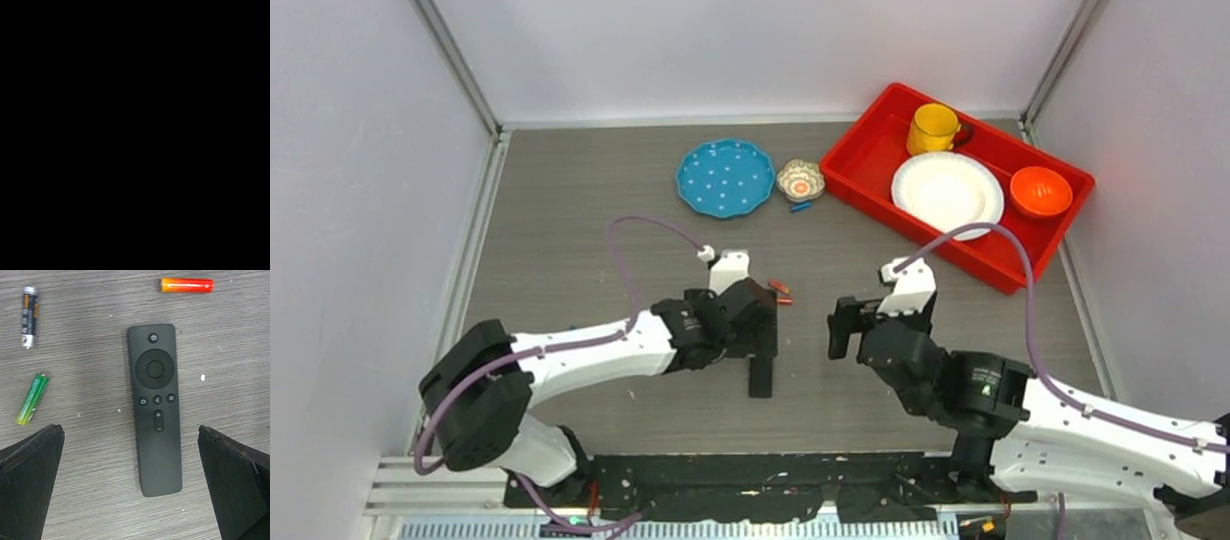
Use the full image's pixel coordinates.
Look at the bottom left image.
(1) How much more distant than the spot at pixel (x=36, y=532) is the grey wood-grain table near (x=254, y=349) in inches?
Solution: Estimated 4 in.
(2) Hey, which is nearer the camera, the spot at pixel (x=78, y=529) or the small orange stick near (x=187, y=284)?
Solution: The small orange stick near (x=187, y=284) is the nearer one.
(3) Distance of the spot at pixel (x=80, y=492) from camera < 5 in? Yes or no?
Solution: no
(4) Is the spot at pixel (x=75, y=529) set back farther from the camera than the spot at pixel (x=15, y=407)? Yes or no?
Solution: yes
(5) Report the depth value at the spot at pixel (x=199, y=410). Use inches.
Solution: About 8 in from the camera.
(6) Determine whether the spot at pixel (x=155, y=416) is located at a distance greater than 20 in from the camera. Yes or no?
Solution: no
